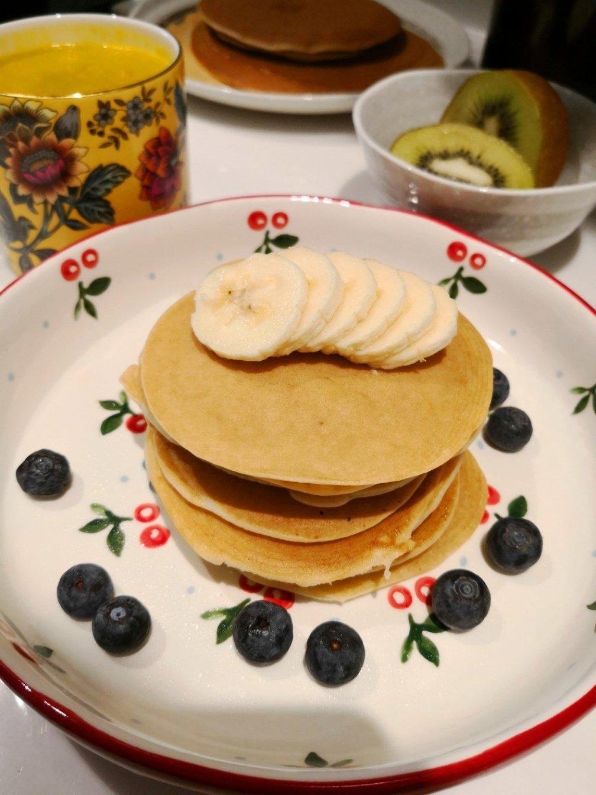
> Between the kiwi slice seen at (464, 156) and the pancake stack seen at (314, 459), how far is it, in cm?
16.8 cm
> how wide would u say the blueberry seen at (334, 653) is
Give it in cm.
1.5 cm
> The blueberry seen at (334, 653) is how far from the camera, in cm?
19.3 cm
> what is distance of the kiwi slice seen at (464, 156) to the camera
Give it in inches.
12.4 in
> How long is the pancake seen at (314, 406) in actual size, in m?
0.090 m
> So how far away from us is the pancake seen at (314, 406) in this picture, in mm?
214 mm
